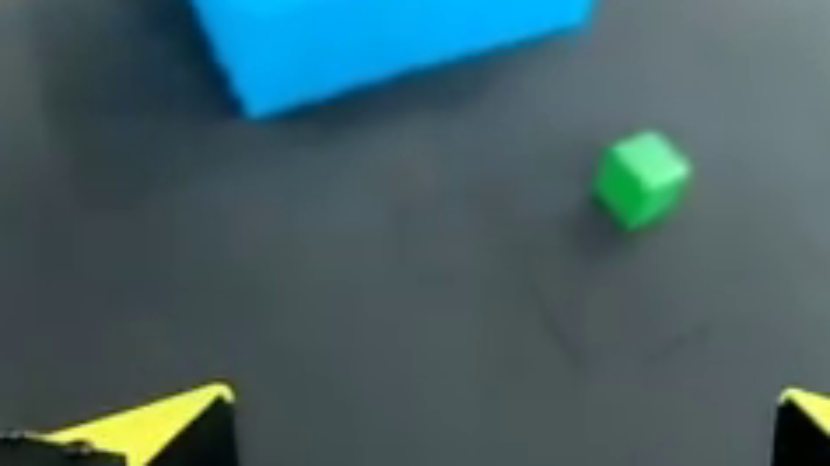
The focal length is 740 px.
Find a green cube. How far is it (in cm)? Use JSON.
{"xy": [639, 180], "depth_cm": 33.9}
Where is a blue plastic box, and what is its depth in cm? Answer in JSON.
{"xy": [422, 15], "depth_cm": 36.7}
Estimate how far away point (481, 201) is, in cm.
34.2
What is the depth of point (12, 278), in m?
0.25
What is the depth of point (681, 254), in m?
0.35
